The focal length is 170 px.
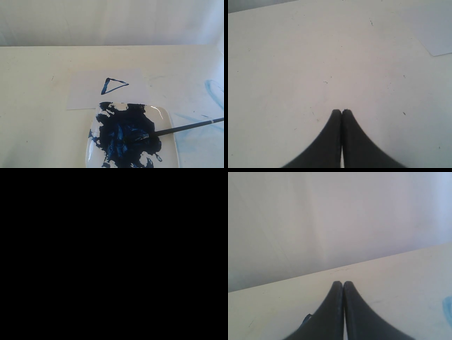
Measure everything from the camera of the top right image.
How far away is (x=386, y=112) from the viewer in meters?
0.254

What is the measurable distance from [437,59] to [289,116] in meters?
0.278

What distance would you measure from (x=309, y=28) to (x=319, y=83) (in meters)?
0.233

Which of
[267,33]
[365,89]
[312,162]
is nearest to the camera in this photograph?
[312,162]

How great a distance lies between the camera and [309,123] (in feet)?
0.857

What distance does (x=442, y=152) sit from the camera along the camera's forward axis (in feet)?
0.673

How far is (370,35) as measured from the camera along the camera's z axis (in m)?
0.411

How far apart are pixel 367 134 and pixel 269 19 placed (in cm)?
51.4

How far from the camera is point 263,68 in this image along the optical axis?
38.3 centimetres

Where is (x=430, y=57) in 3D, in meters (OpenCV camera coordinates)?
(0.170, -0.035, 0.323)

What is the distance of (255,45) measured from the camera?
0.465 metres

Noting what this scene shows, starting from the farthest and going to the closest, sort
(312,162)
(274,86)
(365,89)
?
(274,86), (365,89), (312,162)

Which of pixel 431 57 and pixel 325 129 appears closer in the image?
pixel 325 129

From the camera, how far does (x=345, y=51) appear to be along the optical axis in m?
0.381

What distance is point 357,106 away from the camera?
0.269m

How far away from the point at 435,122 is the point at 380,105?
75 mm

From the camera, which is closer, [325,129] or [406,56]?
[325,129]

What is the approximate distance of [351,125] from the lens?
9.3cm

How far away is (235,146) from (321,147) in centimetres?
24.4

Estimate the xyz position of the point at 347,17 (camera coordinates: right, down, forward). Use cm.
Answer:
(2.5, -17.1, 50.1)

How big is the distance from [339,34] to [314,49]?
7.9cm

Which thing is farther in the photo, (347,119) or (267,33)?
(267,33)

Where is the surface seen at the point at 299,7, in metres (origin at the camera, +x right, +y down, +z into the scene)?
(-0.142, -0.245, 0.618)
